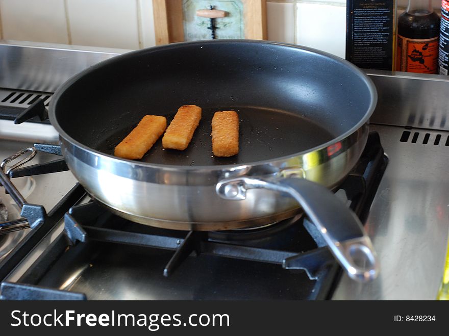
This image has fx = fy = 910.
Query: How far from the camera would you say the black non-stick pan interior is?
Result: 90.1cm
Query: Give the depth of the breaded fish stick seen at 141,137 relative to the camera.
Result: 81.3cm
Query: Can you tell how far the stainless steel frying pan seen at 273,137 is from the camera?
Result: 83.6cm
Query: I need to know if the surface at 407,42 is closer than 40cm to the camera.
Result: no
